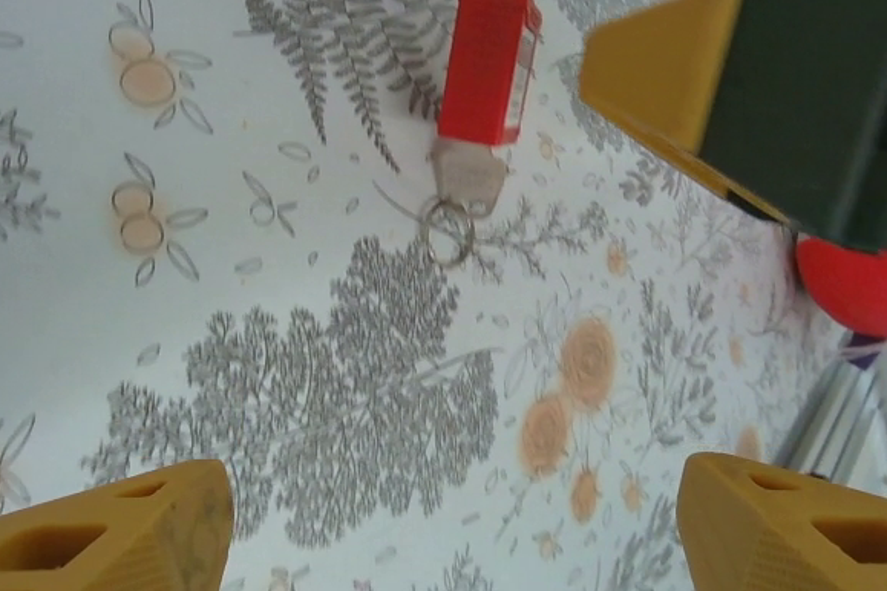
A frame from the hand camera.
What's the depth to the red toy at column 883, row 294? The camera sees the red toy at column 883, row 294 at a depth of 0.404 metres.
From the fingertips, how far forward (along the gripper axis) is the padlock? Only counting the approach direction, the padlock is forward of the fingertip plane by 0.118 metres.
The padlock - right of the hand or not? Yes.
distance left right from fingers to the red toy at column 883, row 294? Measured left/right from the fingertips, the red toy at column 883, row 294 sits 0.293 metres right.
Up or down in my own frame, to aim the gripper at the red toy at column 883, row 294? To aim directly at the red toy at column 883, row 294, the end effector must shift, in its own frame, down.
